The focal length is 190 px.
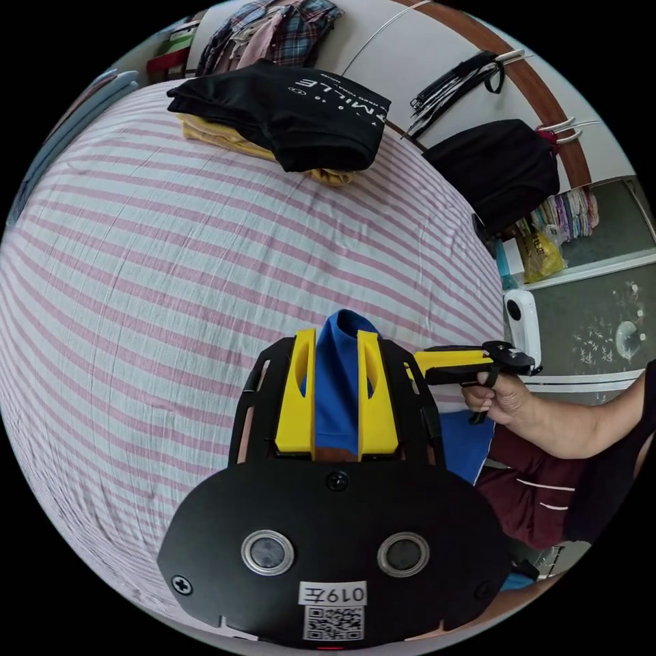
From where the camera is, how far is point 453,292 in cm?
38.8

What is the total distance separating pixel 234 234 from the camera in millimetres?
214

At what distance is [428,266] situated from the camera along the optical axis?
1.167ft

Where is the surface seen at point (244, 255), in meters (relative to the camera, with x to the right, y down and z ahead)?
(-0.110, -0.098, 0.220)

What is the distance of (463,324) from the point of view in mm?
400

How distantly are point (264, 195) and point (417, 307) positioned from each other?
0.319 m

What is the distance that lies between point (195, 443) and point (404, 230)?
492mm

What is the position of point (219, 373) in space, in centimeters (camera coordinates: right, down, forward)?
(-13.1, 4.8, 20.1)

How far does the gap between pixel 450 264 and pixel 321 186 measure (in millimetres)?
335

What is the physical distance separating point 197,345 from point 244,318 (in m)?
0.065

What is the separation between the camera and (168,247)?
0.582 feet

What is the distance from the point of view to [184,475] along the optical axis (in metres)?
0.161

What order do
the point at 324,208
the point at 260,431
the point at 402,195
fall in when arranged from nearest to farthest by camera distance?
1. the point at 260,431
2. the point at 324,208
3. the point at 402,195

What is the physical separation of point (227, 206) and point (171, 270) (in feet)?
0.380

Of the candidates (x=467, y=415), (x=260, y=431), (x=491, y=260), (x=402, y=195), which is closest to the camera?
(x=260, y=431)

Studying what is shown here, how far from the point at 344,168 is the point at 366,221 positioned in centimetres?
11.9

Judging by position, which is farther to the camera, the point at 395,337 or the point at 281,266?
the point at 395,337

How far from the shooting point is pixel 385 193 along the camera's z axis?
12.97 inches

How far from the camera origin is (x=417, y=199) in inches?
14.46

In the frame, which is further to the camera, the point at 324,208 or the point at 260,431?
the point at 324,208

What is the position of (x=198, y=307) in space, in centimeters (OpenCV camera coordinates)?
(-15.5, -3.0, 19.3)

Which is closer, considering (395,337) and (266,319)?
(266,319)

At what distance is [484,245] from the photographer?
20.26 inches
